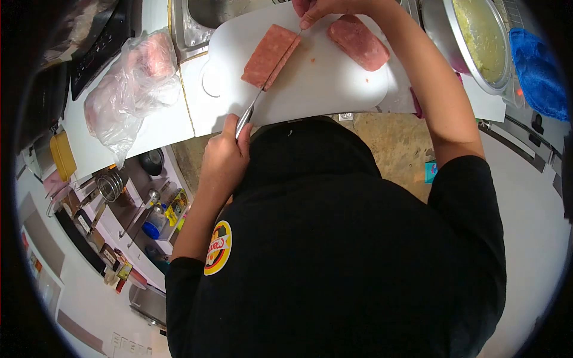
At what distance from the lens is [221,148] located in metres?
0.241

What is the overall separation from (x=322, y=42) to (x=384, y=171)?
1359 millimetres

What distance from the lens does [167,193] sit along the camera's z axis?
3.988ft

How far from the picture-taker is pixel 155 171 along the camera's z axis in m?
1.143

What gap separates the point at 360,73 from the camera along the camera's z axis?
24.9cm

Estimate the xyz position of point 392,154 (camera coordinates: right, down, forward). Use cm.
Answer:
(77.8, -16.4, 130.7)

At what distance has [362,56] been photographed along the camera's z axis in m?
0.209

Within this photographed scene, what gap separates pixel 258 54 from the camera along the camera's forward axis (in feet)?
0.648

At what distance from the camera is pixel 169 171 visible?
123.6 centimetres

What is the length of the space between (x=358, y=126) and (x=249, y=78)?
1117 millimetres

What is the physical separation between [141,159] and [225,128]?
1.430m

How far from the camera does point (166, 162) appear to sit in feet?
3.932

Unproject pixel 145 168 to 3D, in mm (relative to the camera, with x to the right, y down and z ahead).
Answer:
(-1214, -59, 1133)

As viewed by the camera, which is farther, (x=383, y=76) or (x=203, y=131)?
(x=203, y=131)

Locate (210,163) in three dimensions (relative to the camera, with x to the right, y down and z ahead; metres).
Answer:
(-0.121, -0.018, 0.246)

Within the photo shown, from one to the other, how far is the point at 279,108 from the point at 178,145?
133.8cm

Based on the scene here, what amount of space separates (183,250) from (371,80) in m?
0.436

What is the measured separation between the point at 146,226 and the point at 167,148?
2.059 feet

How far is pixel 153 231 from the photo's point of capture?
948mm
